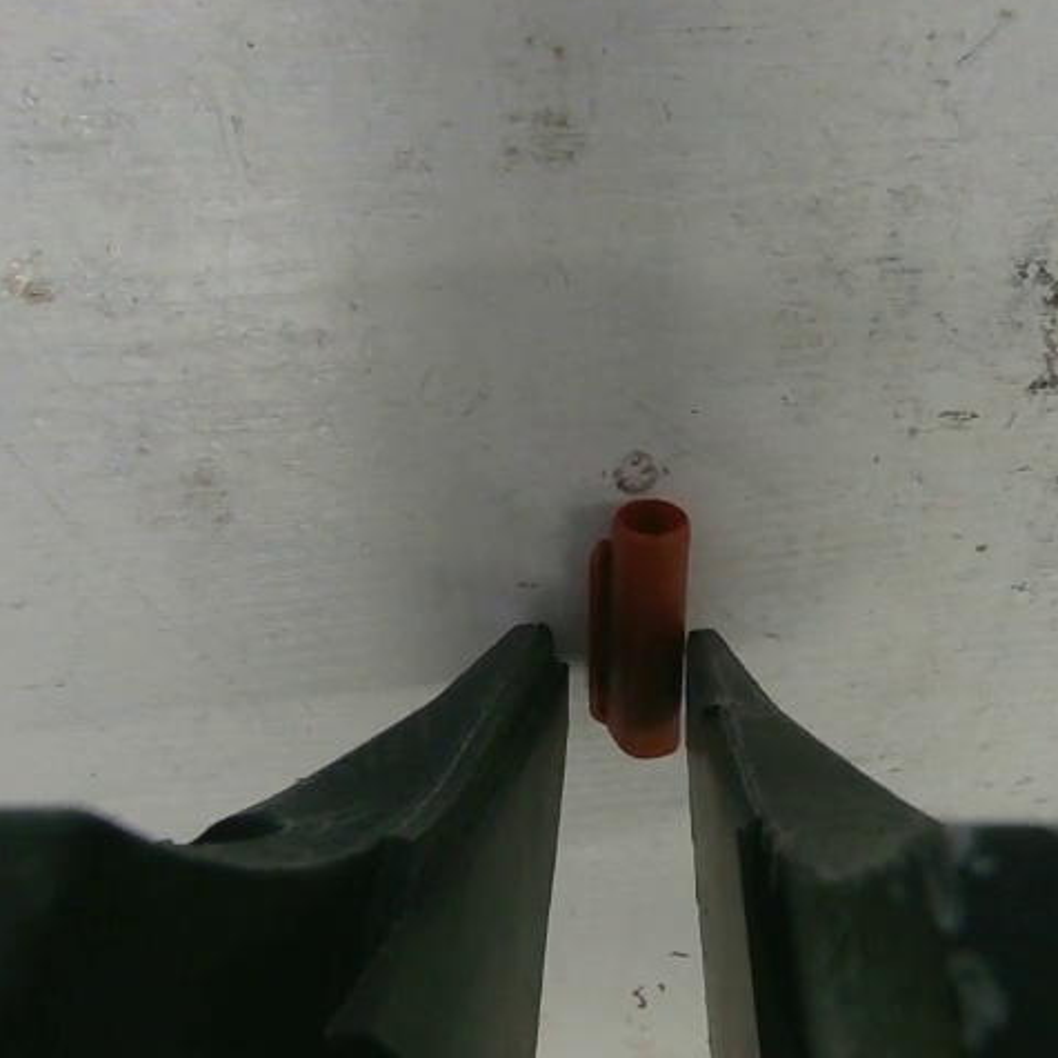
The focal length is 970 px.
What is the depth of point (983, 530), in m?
0.152
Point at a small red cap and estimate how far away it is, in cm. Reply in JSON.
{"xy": [643, 590], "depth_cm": 13.6}
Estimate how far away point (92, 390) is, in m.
0.119
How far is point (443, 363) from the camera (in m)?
0.124
